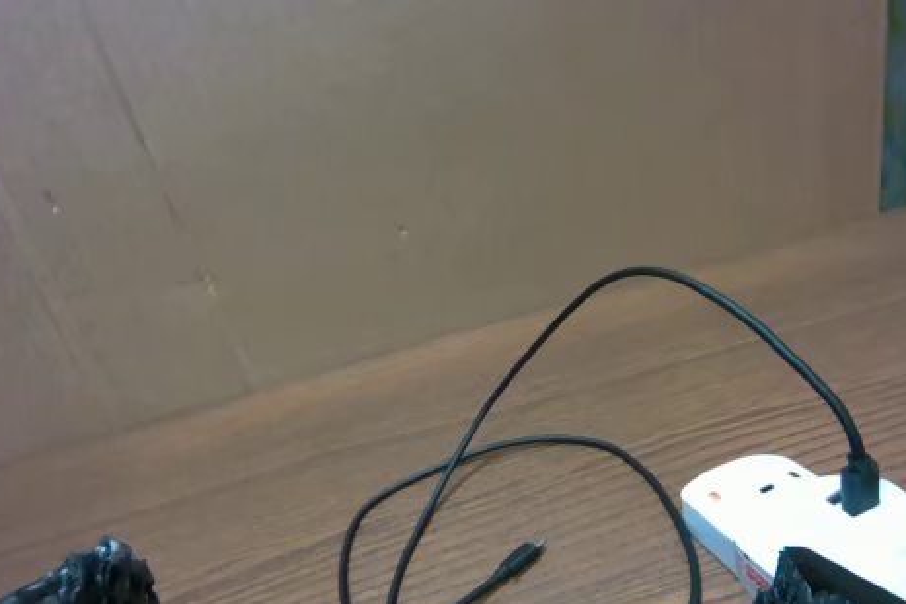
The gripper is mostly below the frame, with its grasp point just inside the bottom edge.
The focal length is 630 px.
Would the gripper still be short of the black plug located at (858,476) after advancing 8.1 in in the direction it points?
A) No
B) Yes
A) No
How much do the fingers need to go left or right to get in line with the black plug located at (858,476)?
A) 6.3 in to the right
B) 6.3 in to the left
A) 6.3 in to the right
